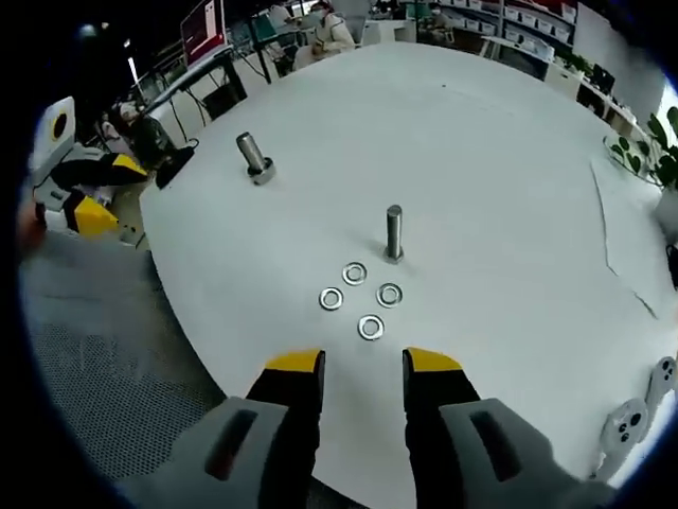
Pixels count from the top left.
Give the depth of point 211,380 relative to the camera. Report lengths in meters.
0.149 meters
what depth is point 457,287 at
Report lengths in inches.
6.3 inches
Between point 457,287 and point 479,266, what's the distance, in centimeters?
2.9 centimeters
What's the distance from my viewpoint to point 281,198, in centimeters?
23.3 centimeters
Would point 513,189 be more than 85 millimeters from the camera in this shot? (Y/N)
Y
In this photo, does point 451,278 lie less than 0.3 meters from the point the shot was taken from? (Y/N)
Y
